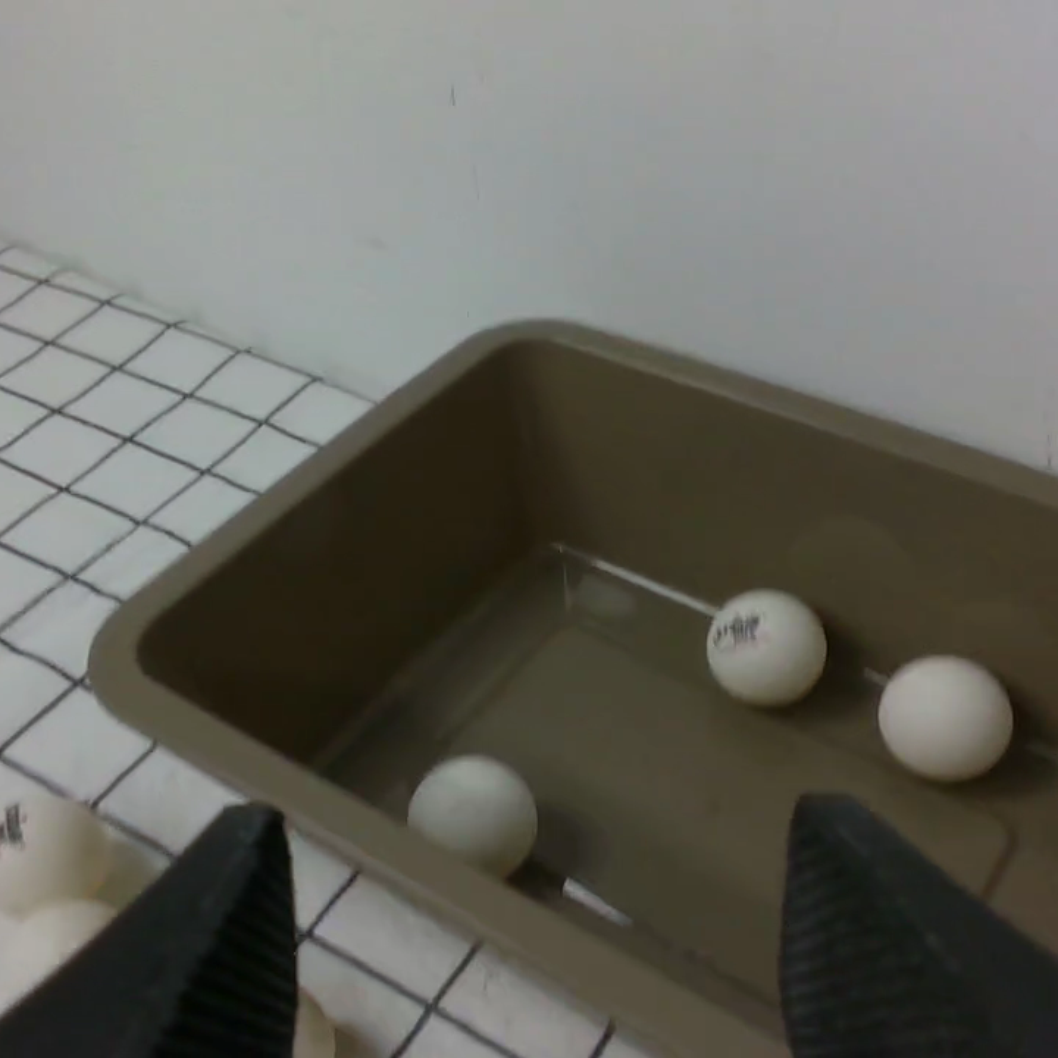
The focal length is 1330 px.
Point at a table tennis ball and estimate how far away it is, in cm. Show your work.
Pixel: (767, 648)
Edge pixels: (725, 606), (809, 690)
Span in pixels = √((809 - 725)² + (690 - 606)²) = 119 px
True span ≈ 4.0 cm
Distance = focal length × true span / span in pixels = 1330 × 4.0 / 119 = 44.7 cm
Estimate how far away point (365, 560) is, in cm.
46.2
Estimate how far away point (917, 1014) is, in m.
0.09
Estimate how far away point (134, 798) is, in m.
0.46
